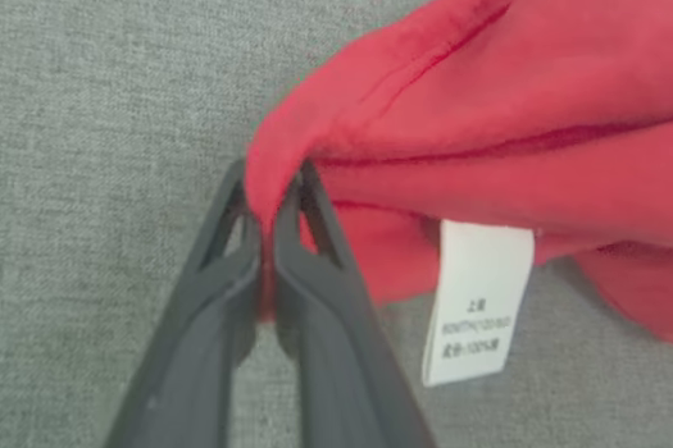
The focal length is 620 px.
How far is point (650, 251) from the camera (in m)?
0.18
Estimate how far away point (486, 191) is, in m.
0.13
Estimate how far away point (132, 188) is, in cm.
15.8
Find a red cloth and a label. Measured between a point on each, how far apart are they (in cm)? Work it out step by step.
Red cloth: at (656, 105), depth ≈ 15.7 cm
Label: at (476, 297), depth ≈ 13.3 cm
Gap across the image ≈ 7.0 cm
Depth gap = 15.7 − 13.3 = 2.4 cm
Total distance = √(gap across the image² + depth gap²) = √(7.0² + 2.4²) = 7.4 cm
